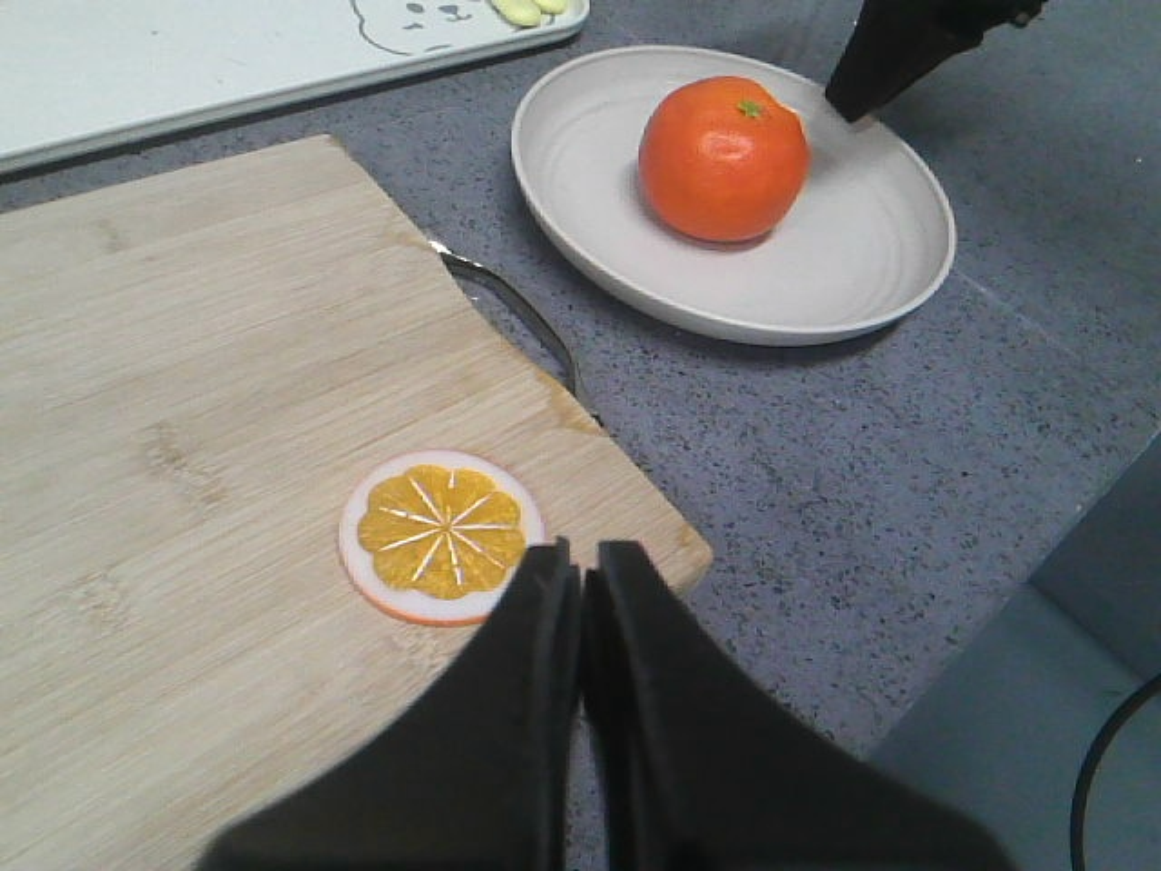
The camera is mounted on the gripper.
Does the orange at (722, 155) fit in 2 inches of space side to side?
no
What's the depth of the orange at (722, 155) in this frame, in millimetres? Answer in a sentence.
In camera coordinates, the orange at (722, 155) has a depth of 361 millimetres.
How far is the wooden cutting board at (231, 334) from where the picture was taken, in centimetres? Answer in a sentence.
In camera coordinates, the wooden cutting board at (231, 334) has a depth of 29.6 centimetres.
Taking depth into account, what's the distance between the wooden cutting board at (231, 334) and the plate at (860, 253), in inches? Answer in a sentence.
The segment joining the wooden cutting board at (231, 334) and the plate at (860, 253) has a length of 10.8 inches.
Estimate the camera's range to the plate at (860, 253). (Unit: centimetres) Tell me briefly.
The plate at (860, 253) sits 41.1 centimetres from the camera.
